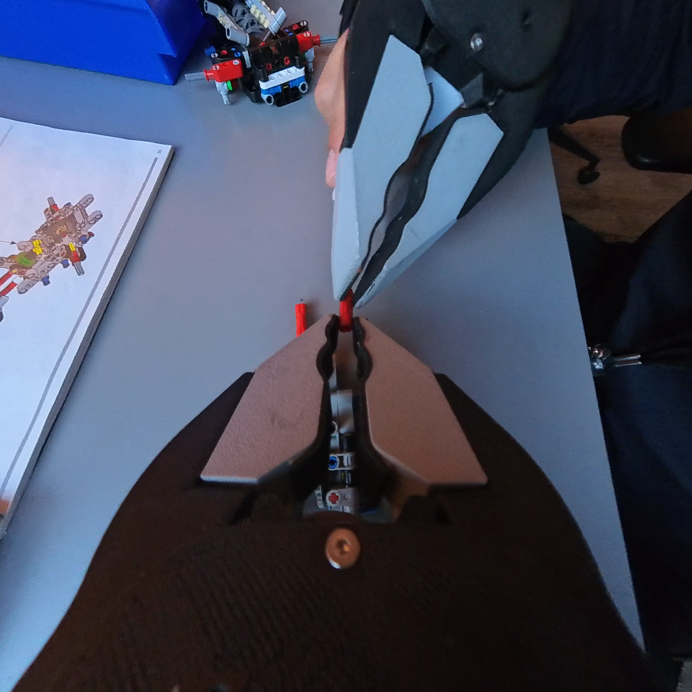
| pixel (226,271) camera depth | 202 millimeters |
| depth at pixel (466,37) | 112 millimeters |
| sensor-to-pixel (192,342) distance | 186 millimeters |
